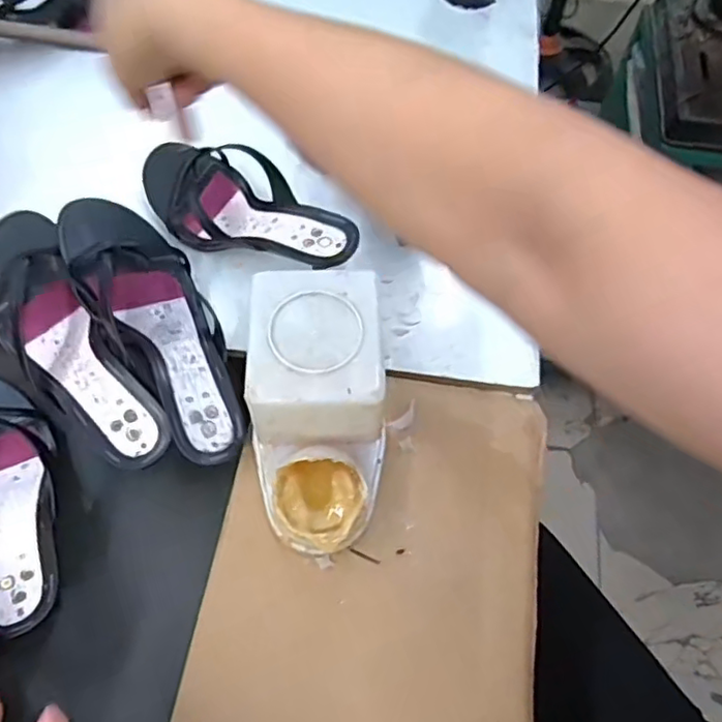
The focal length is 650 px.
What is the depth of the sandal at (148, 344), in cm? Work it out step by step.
Endpoints: (83, 198), (235, 457)
Physical size ≈ 25.2 cm
Apparent size = √((235 − 83)² + (457 − 198)²) = 300 px
Depth = focal length × physical size / apparent size = 650 × 25.2 / 300 = 54.6 cm
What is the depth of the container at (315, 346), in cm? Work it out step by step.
Endpoints: (315, 270), (315, 442)
Physical size ≈ 12.8 cm
Apparent size = 442 − 270 = 172 px
Depth = focal length × physical size / apparent size = 650 × 12.8 / 172 = 48.4 cm
